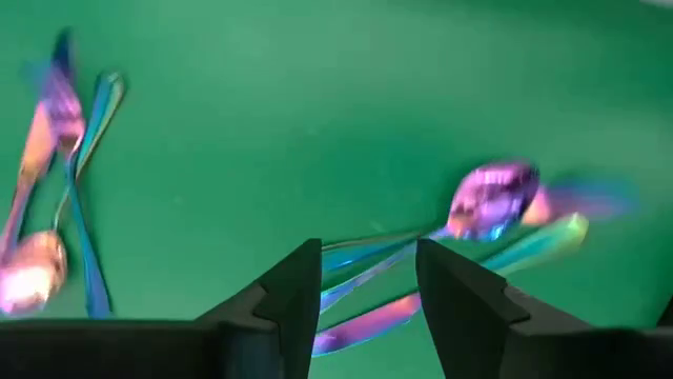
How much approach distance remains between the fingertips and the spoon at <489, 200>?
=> Approximately 10.2 cm.
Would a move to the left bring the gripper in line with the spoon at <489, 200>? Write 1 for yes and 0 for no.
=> 0
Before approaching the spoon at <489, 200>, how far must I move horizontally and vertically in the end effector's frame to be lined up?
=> Right 8.5 cm, down 2.4 cm.
